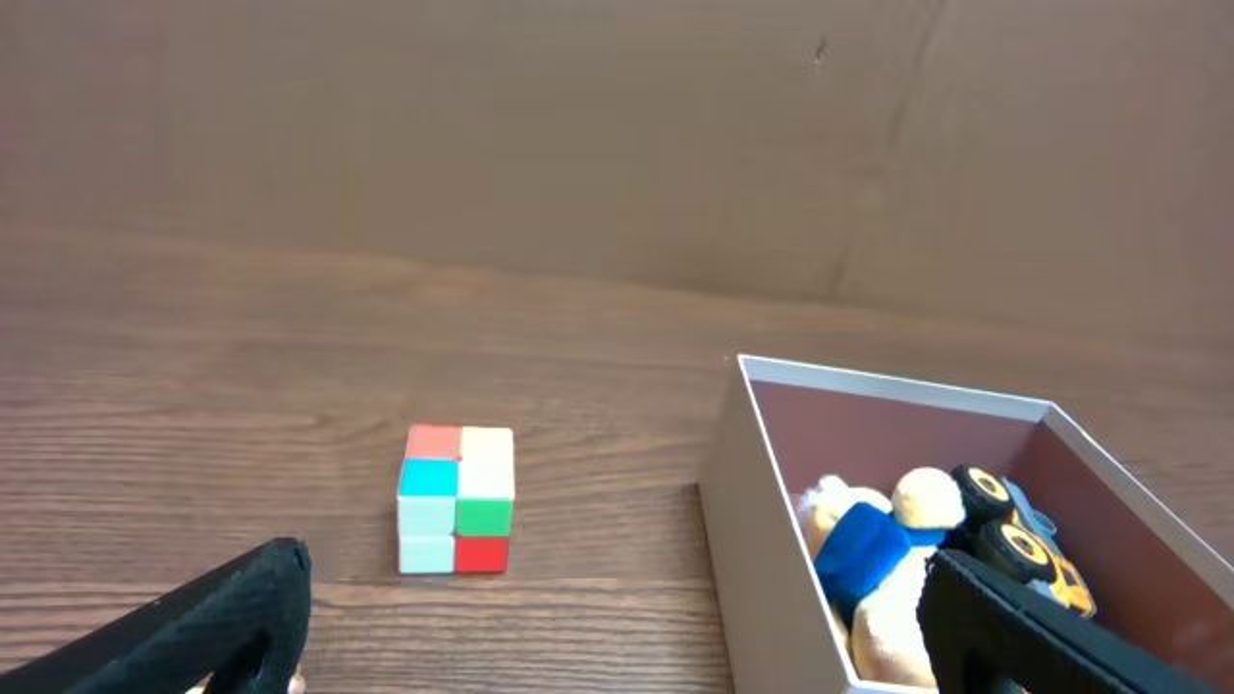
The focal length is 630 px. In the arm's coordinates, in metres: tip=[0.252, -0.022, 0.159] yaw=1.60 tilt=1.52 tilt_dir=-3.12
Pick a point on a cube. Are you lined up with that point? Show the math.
Cube: at (456, 479)
Going straight down, the gripper lands: below the picture
Error right in the picture ≈ -0.051 m
Error up in the picture ≈ 0.148 m
Picture right, in the arm's axes = (cos(yaw), sin(yaw)) = (cos(1.60), sin(1.60)) = (-0.029, 1.000)
Picture up, in the arm's axes = (-sin(yaw), cos(yaw)) = (-1.000, -0.029)
Move = error right × picture right + error up × picture up = -0.051 × (-0.029, 1.000) + 0.148 × (-1.000, -0.029) = (-0.147, -0.055) m
Goal = tip + move = (0.252, -0.022) + (-0.147, -0.055) = (0.105, -0.077) m
Length of the move = √((-0.147)² + (-0.055)²) = 0.157 m
Lined up (within 0.02 m)? 0.157 ≥ 0.02, so no
